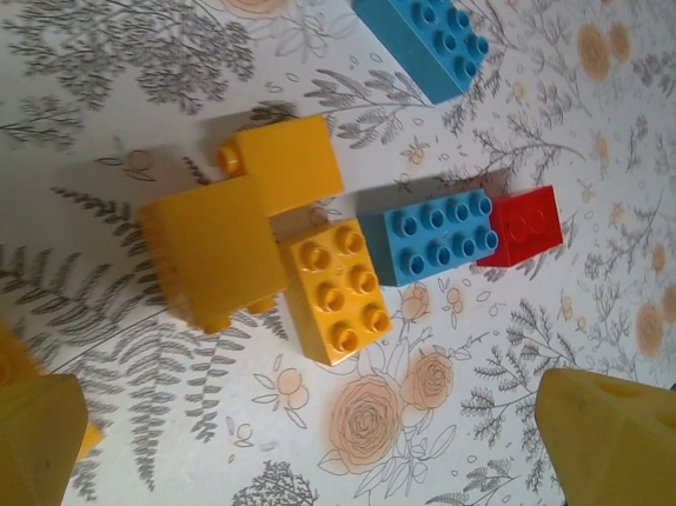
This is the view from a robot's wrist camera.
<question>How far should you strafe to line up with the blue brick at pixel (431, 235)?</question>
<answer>5.3 cm to the right</answer>
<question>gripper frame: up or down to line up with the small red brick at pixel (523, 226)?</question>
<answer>Down</answer>
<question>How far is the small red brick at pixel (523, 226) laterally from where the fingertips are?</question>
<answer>10.7 cm to the right</answer>
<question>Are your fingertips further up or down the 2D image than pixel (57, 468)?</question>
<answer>Up</answer>
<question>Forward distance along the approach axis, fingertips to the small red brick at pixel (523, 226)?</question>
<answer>Approximately 13.4 cm</answer>
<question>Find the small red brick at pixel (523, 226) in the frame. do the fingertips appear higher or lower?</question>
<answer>Lower</answer>
